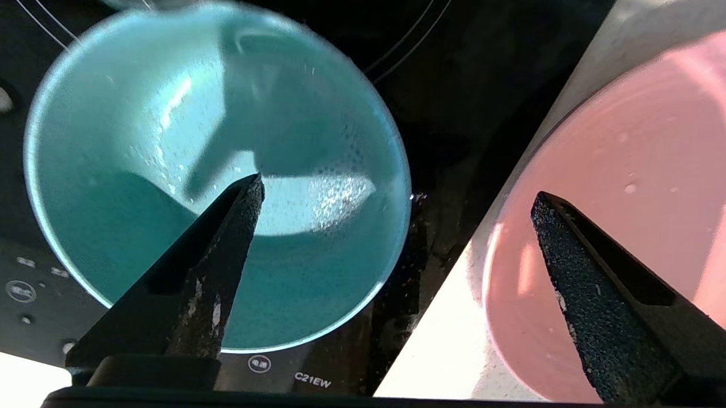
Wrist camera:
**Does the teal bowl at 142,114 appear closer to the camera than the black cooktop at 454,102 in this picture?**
yes

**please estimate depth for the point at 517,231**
0.170 m

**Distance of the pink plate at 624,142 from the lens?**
0.157 m

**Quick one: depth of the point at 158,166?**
0.144 m

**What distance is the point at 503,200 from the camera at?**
0.171 m

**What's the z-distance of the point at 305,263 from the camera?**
0.160 m

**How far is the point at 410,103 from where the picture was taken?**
0.153 m

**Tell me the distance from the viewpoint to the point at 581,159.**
0.160 m

